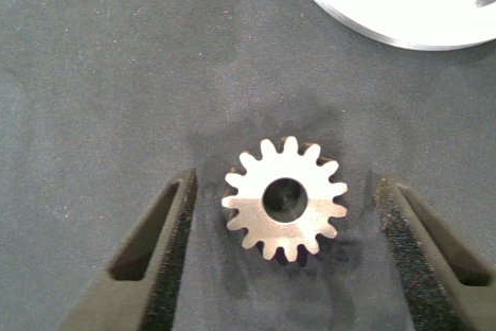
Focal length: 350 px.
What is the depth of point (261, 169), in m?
0.109
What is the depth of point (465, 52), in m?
0.133
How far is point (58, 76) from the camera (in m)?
0.130
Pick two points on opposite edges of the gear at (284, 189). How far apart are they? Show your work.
Actual size ≈ 3.6 cm
Edge pixels: (282, 248), (287, 138)
Size in the image = √((287 − 282)² + (248 − 138)²) = 110 px
